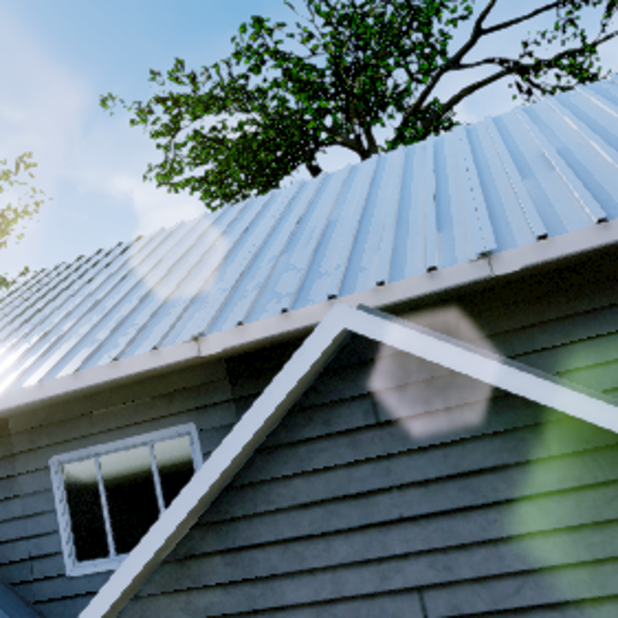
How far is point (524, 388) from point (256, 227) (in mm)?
7749

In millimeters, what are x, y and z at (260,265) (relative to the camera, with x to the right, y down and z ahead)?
(-628, -555, 8910)

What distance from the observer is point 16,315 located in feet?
37.0

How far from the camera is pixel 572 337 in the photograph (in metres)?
6.72

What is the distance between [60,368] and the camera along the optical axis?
7.99 m

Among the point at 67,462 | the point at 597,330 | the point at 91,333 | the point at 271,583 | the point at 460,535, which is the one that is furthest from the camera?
the point at 91,333

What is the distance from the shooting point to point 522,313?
6.88 m

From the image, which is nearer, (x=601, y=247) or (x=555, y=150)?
(x=601, y=247)

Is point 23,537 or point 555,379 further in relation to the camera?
point 23,537

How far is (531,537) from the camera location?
12.8 ft

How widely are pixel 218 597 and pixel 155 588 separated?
0.45m

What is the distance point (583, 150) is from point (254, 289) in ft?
13.8

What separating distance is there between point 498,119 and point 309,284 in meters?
6.02

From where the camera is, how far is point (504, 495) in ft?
12.9

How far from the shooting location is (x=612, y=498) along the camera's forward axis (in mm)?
3788

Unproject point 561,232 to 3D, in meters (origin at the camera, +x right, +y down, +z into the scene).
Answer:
(2.23, -0.68, 6.31)

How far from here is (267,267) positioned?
27.9 ft

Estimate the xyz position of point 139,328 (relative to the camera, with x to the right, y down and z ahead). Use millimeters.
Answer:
(-1977, 233, 8108)

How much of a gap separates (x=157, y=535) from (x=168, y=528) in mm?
86

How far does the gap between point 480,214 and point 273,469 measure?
163 inches

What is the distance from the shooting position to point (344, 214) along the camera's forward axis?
973cm

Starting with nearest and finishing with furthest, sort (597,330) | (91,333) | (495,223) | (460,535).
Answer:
(460,535) → (597,330) → (495,223) → (91,333)

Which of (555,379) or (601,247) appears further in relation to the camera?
(601,247)
